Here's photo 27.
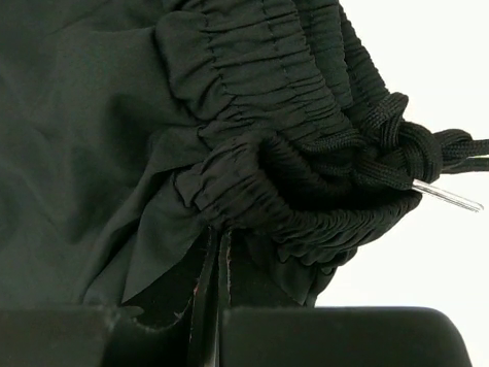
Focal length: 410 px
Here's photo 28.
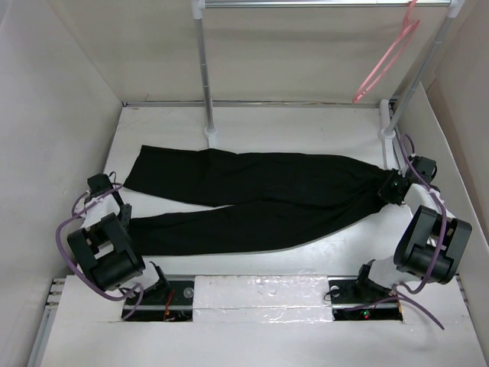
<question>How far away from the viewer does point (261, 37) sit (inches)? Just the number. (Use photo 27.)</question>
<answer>5.6</answer>
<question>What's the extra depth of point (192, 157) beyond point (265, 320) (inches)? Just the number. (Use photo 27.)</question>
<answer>4.9</answer>
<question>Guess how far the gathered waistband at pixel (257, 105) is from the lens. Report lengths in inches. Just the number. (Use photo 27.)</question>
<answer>5.7</answer>
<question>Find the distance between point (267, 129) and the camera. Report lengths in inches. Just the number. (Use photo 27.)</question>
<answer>5.7</answer>
